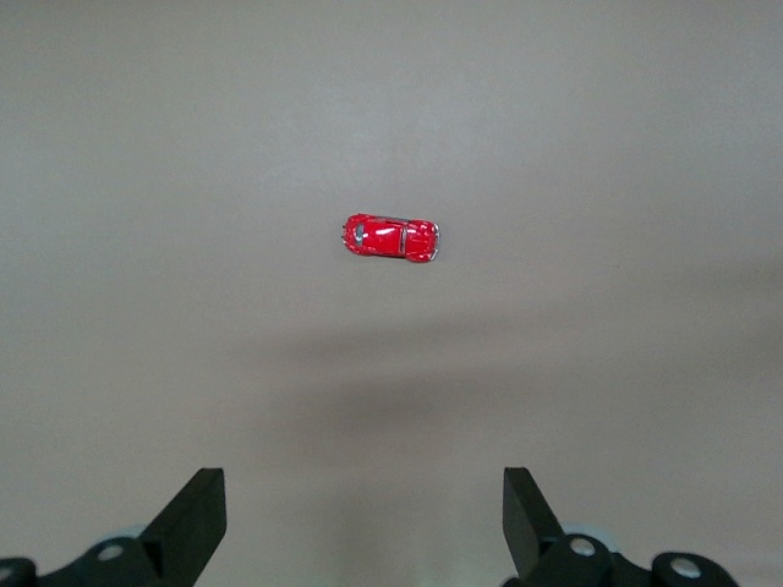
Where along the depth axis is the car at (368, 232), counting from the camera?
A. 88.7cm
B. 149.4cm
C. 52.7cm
C. 52.7cm
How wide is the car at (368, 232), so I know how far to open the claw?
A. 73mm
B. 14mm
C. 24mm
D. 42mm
D. 42mm
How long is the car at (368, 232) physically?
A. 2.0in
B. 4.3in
B. 4.3in
